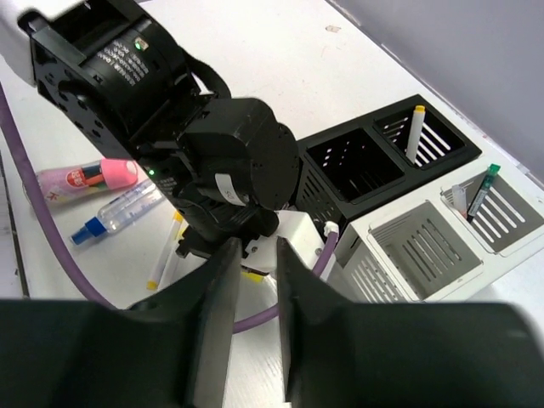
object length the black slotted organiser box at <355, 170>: 20.2 centimeters
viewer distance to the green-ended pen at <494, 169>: 34.6 centimeters
